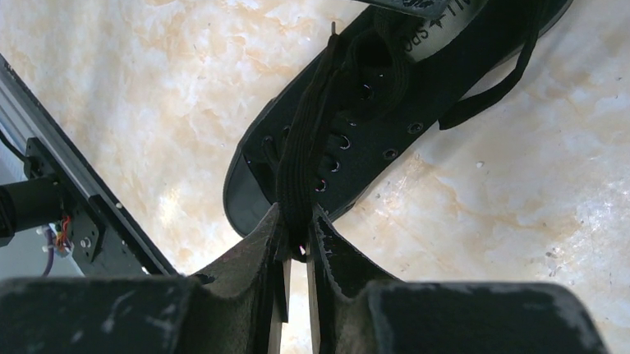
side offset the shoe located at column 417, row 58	56 mm right
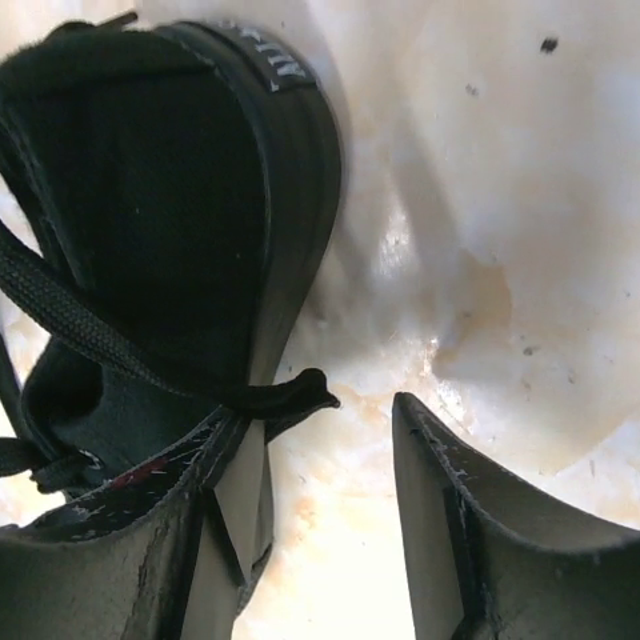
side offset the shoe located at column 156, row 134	31 mm left
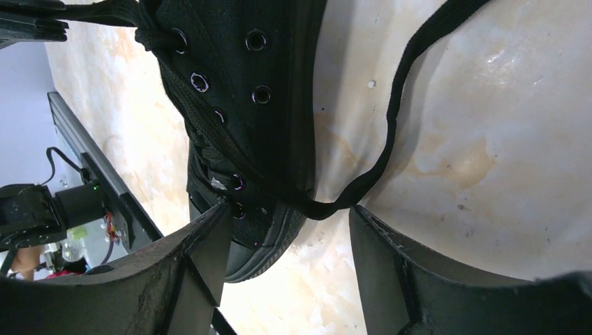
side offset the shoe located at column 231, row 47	20 mm left
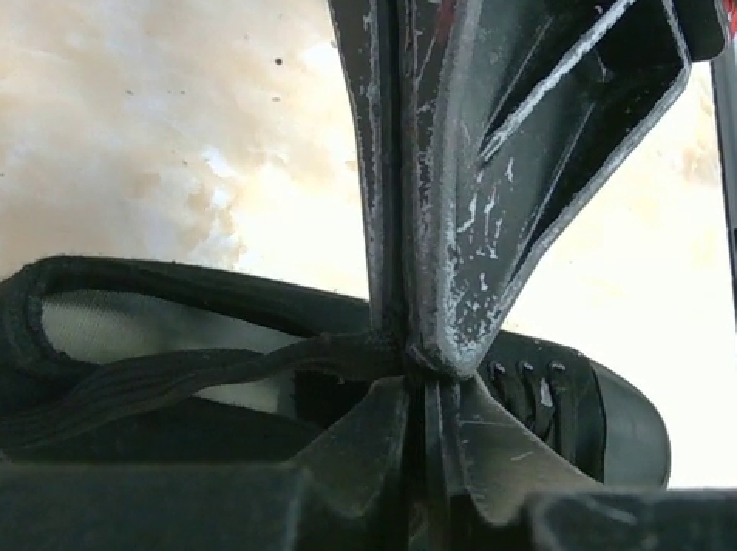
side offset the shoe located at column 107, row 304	71 mm left
